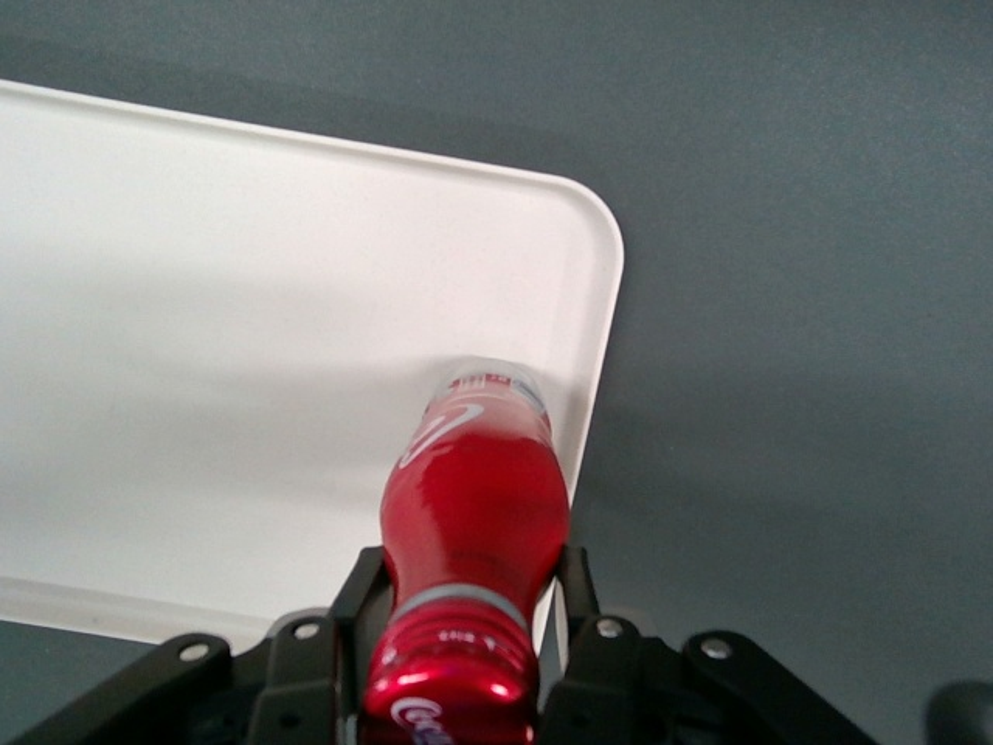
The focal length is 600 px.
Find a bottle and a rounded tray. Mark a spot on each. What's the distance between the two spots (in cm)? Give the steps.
Bottle: at (466, 520), depth ≈ 13.3 cm
Rounded tray: at (233, 311), depth ≈ 27.7 cm
Gap in the image plane ≈ 13.2 cm
Depth gap = 27.7 − 13.3 = 14.4 cm
Distance = √(gap in the image plane² + depth gap²) = √(13.2² + 14.4²) = 19.5 cm
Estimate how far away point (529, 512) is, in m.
0.143
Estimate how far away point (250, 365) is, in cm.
28.4
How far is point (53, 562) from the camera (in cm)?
31.4
